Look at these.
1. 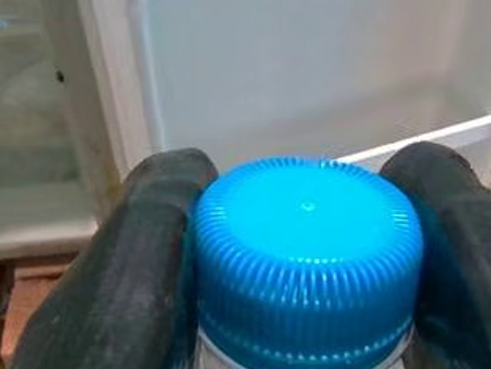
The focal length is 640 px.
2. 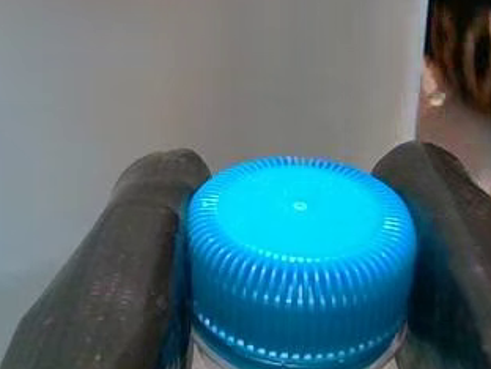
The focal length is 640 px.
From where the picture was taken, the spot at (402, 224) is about 77 mm away.
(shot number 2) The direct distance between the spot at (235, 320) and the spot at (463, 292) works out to 24 mm.
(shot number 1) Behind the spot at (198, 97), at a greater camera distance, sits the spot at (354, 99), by 139 mm.
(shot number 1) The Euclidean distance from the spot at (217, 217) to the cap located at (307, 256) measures 13 mm.
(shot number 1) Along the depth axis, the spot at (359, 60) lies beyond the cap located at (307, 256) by 487 mm.
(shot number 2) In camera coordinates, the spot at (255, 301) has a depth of 70 mm.
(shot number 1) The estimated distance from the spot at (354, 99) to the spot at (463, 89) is 112 mm.
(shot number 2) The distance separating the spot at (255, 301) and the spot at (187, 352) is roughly 10 mm.
